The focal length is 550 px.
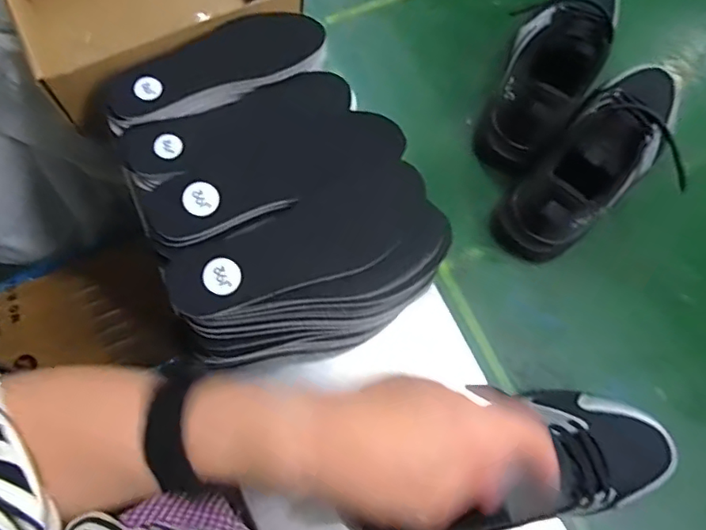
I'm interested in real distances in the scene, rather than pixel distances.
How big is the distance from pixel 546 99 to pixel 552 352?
23.8cm

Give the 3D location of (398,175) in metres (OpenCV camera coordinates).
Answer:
(0.035, -0.073, 0.441)

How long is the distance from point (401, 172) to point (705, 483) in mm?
389

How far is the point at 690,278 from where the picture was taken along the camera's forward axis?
0.60 m

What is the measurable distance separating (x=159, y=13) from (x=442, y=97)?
1.114 feet

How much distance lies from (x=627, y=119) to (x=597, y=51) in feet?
0.23

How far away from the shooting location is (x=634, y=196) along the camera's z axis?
627 mm

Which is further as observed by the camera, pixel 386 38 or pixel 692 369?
pixel 386 38

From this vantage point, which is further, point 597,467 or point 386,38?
point 386,38

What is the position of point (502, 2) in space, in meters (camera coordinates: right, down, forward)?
(0.179, -0.319, 0.669)

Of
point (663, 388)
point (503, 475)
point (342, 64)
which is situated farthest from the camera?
point (342, 64)

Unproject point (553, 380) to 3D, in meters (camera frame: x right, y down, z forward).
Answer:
(0.186, 0.107, 0.549)

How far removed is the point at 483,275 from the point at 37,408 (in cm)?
41.6

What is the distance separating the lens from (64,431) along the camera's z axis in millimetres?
288

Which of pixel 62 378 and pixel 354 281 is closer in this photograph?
pixel 62 378

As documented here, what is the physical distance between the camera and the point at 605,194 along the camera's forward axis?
0.53 meters

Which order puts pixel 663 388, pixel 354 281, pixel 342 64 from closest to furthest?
pixel 354 281 < pixel 663 388 < pixel 342 64

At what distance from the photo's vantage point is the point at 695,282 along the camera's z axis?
0.60 metres

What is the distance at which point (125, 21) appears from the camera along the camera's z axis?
59.0 cm

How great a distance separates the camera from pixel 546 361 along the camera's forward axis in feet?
1.81

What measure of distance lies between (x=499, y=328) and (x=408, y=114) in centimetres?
25.0

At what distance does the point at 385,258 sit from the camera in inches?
17.01

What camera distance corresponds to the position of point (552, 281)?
0.58 meters
